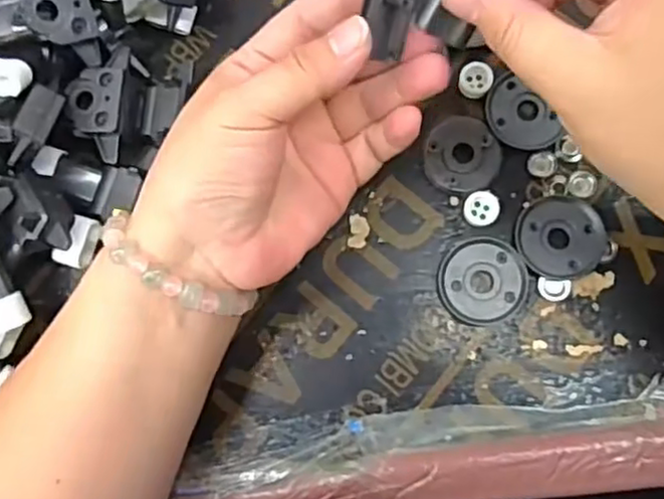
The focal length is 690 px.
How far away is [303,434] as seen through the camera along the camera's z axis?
349 mm

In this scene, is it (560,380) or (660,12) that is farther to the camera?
(560,380)

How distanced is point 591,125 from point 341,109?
11.3 centimetres

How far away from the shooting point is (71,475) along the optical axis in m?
0.279

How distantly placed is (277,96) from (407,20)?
62 mm

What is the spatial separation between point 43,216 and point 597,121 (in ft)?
0.801

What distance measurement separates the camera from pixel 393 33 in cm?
27.4

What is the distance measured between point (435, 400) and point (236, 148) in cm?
16.8

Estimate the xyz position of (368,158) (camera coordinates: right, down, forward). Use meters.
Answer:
(0.016, -0.041, 0.309)

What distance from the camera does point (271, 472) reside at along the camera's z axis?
0.345 m

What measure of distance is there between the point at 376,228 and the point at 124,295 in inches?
5.49

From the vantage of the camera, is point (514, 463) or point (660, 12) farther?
point (514, 463)

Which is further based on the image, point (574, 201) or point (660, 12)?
point (574, 201)

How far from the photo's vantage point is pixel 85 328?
280 mm

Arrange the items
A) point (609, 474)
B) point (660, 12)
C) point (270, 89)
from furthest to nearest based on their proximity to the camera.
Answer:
1. point (609, 474)
2. point (270, 89)
3. point (660, 12)

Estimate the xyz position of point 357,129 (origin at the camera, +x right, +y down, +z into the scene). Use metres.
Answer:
(0.011, -0.053, 0.306)

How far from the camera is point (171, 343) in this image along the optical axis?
28.3 cm

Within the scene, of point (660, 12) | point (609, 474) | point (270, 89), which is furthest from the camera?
point (609, 474)

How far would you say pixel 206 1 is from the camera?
0.385 metres

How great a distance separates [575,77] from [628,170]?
0.122 ft

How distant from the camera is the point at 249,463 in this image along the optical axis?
1.145 feet

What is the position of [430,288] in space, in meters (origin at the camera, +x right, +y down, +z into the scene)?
(0.050, 0.020, 0.352)

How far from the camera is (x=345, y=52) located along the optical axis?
258 mm
